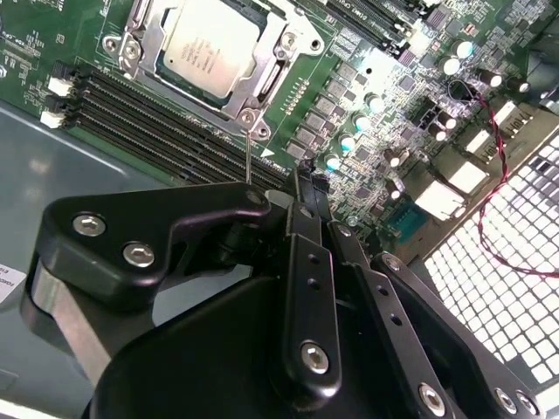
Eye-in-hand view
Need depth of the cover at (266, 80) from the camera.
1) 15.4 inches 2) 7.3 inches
2
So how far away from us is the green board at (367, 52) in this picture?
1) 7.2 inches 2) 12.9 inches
1
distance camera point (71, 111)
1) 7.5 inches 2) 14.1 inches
1
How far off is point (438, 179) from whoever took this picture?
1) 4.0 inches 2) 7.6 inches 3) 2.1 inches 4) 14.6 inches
2
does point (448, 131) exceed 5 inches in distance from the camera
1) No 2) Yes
2
